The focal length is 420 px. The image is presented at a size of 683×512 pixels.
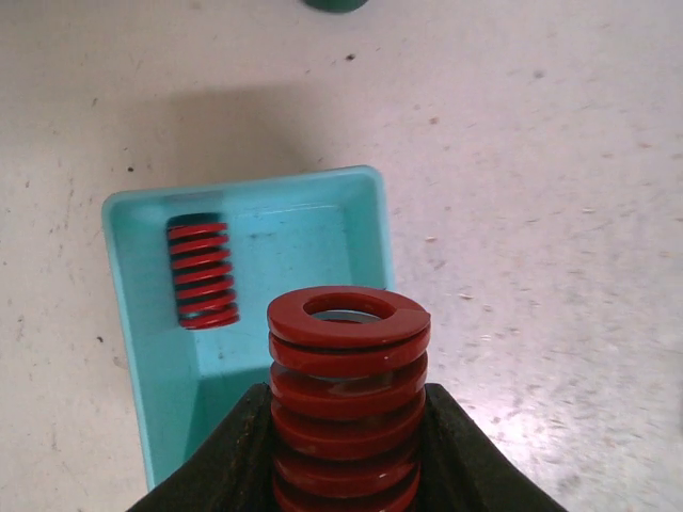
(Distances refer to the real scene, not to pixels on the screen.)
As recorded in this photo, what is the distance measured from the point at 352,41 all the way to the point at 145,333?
0.184 m

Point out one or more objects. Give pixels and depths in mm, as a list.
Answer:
- large red spring (347,395): 76 mm
- teal tray (308,228): 229 mm
- smaller red spring (200,272): 197 mm

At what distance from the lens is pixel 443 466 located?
72mm

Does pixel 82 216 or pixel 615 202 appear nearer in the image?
pixel 82 216

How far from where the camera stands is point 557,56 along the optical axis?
0.244 meters

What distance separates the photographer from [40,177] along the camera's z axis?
0.708 feet

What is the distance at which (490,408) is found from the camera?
256 millimetres

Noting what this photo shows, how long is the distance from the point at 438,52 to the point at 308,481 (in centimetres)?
23.3

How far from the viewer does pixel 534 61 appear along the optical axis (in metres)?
0.243

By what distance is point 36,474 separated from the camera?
8.83 inches

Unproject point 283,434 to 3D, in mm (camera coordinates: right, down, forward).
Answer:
(-12, 33, 78)

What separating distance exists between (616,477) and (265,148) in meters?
0.305

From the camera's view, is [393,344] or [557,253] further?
[557,253]

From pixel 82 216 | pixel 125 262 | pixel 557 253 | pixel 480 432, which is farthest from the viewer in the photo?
pixel 557 253

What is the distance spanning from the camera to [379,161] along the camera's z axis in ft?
0.774

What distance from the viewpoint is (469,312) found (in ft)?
0.813

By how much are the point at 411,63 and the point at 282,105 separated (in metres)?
0.077

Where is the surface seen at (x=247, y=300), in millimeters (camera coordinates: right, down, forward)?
(-56, 21, 228)
